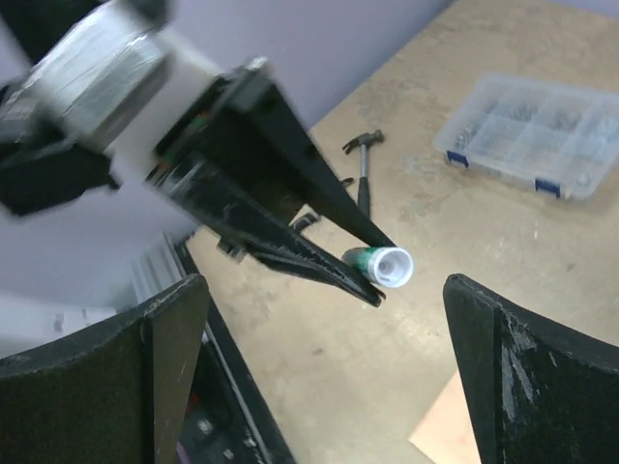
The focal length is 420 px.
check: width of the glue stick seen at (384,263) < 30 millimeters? Yes
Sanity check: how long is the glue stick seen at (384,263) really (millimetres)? 32 millimeters
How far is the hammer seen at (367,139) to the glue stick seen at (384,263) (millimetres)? 488 millimeters
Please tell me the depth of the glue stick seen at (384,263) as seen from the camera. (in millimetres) 201 millimeters
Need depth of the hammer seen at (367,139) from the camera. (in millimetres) 658 millimeters
